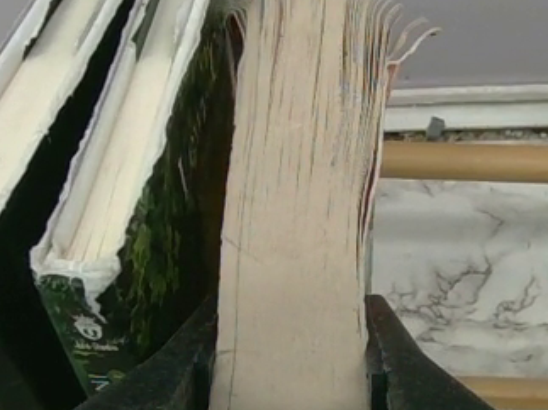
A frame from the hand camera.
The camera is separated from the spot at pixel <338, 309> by 11.5 centimetres.
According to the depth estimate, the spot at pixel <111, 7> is 16.0 centimetres from the camera.
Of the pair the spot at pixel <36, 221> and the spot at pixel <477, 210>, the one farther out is the spot at pixel <477, 210>.
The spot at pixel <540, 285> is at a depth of 39.0 centimetres.
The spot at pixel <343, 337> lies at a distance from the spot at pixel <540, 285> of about 30.9 centimetres.
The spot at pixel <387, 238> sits 40.7 centimetres from the camera.
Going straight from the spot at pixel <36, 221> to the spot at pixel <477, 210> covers 32.1 centimetres.
